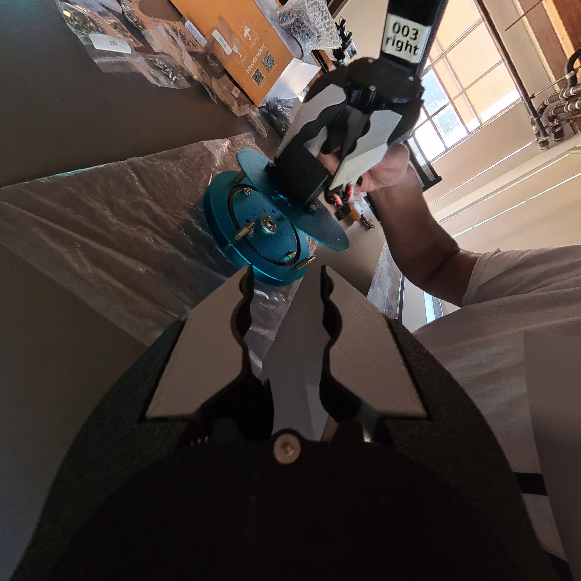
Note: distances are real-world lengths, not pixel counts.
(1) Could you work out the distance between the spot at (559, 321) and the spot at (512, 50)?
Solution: About 6464 mm apart.
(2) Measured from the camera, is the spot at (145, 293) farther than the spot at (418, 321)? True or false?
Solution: false
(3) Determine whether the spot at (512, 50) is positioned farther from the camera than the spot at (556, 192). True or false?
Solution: true
